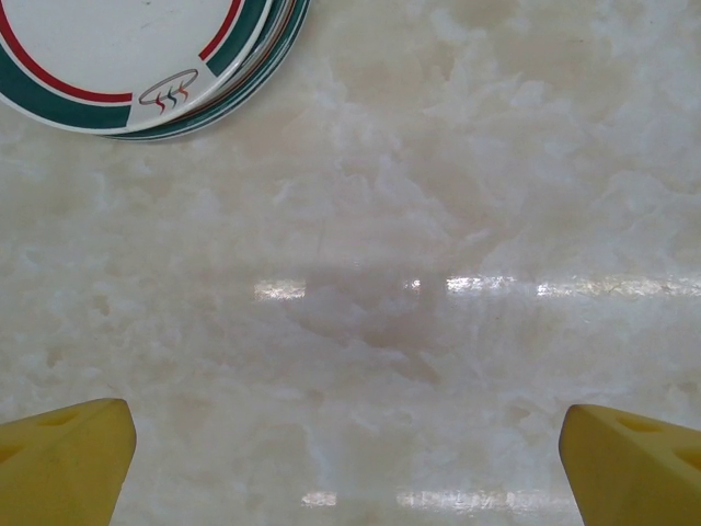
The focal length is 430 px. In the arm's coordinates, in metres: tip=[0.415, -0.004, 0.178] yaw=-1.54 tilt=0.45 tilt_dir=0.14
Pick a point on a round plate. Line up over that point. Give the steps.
Round plate: pixel (91, 66)
Where the gripper would land: (359, 322)
Offset right in the picture ≈ -0.148 m
Offset up in the picture ≈ 0.143 m
Picture right, in the arm's axes = (cos(yaw), sin(yaw)) = (cos(-1.54), sin(-1.54)) = (0.031, -1.000)
Picture up, in the arm's axes = (-sin(yaw), cos(yaw)) = (1.000, 0.031)
Move = offset right · picture right + offset up · picture up = -0.148 · (0.031, -1.000) + 0.143 · (1.000, 0.031) = (0.138, 0.152) m
New position = tip + move = (0.415, -0.004) + (0.138, 0.152) = (0.553, 0.148) m
Length of the move = √(0.138² + 0.152²) = 0.205 m
Lined up to begin with (within 0.02 m)? 0.205 ≥ 0.02, so no
